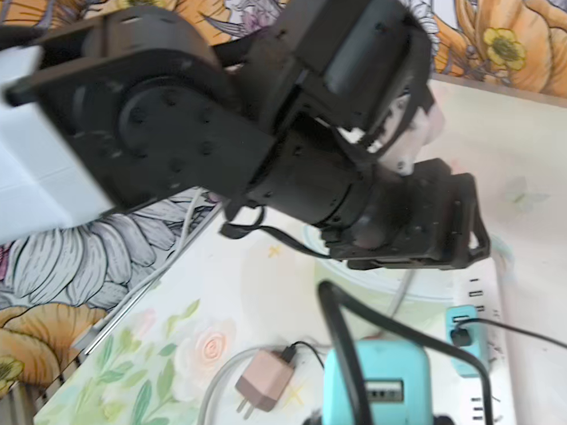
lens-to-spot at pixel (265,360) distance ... 414 mm
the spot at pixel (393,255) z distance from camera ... 255 mm
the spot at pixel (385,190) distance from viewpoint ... 246 mm
